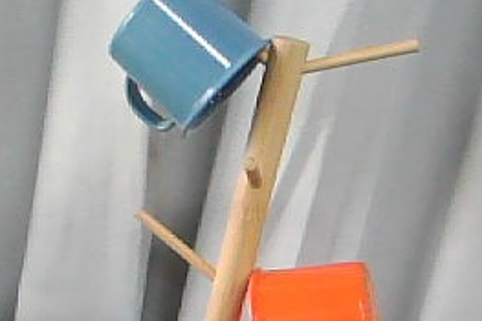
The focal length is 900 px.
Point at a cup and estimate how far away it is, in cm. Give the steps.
Position in the image: (184, 50)
Edge pixels: (129, 16), (224, 96)
Apparent size = sqrt((224 - 129)^2 + (96 - 16)^2) = 124 px
Physical size: about 6.9 cm
Distance = focal length * physical size / apparent size = 900 * 6.9 / 124 = 50.1 cm
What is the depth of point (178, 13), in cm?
48.4
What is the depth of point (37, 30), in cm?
68.1
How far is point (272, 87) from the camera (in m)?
0.496
